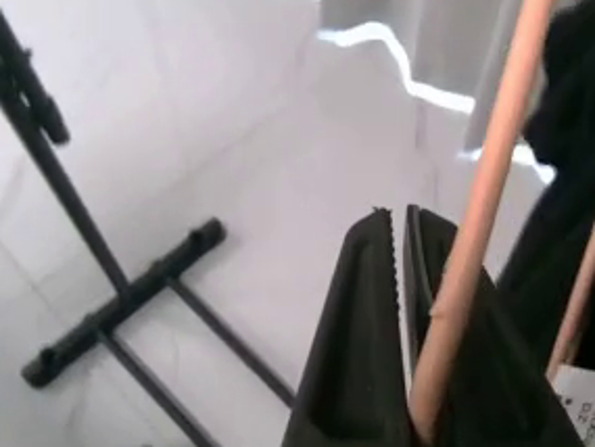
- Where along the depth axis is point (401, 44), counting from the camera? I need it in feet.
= 4.5
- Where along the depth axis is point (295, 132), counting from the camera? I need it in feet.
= 4.4
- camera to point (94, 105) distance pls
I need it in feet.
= 4.6
